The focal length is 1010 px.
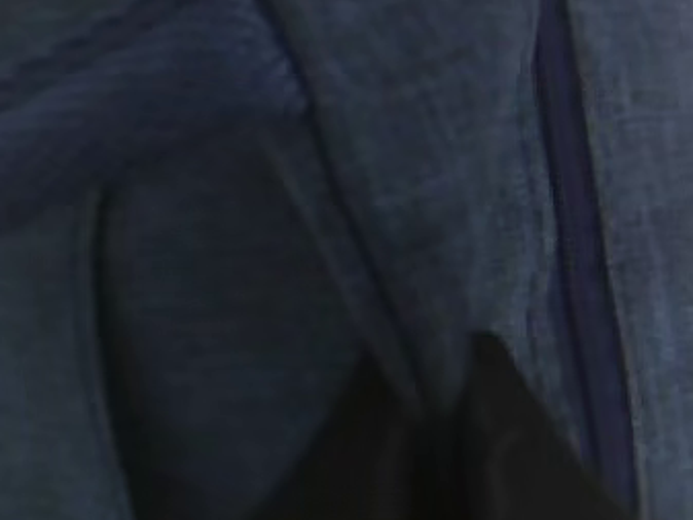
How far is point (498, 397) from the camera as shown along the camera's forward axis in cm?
10.1

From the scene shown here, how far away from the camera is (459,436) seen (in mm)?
98

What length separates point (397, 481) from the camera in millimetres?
88

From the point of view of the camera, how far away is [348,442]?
9.4 cm

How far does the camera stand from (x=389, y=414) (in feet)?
0.323

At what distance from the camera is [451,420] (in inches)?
3.97

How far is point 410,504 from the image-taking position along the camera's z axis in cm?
9.0
